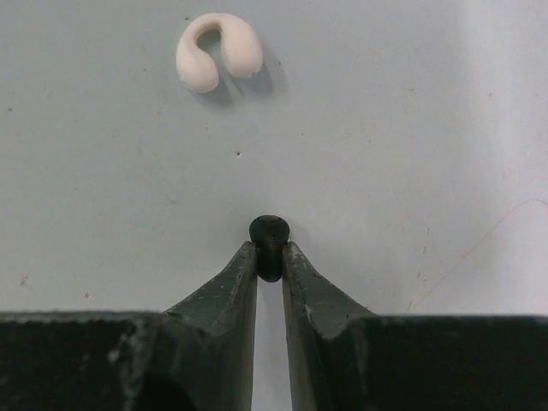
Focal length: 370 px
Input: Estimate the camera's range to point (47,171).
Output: The image puts point (47,171) at a depth of 4.4 in.
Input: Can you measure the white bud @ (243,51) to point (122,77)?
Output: Straight-line distance, the white bud @ (243,51) to point (122,77): 1.5 in.
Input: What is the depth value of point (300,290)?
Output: Relative to the camera, point (300,290) sits at a depth of 3.7 in.
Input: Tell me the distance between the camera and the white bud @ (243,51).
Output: The white bud @ (243,51) appears at a camera distance of 4.6 in.
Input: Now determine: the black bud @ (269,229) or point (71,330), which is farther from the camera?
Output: Between the black bud @ (269,229) and point (71,330), the object deeper in the scene is the black bud @ (269,229).
